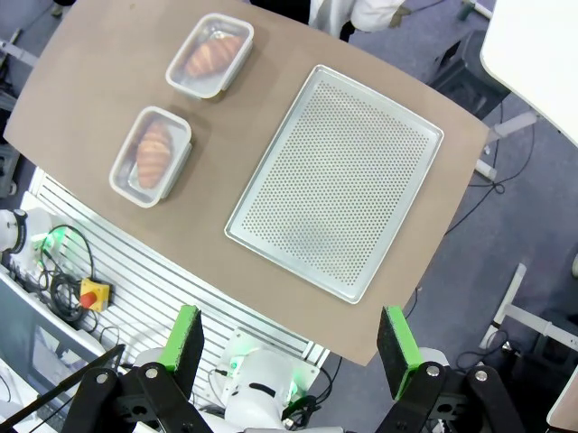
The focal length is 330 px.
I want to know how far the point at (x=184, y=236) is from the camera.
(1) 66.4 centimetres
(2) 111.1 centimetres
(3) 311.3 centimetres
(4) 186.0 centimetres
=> (1)
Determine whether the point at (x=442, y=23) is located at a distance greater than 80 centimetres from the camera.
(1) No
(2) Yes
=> (2)
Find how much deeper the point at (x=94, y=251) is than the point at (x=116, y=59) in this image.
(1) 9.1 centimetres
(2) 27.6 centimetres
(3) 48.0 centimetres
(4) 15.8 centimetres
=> (4)
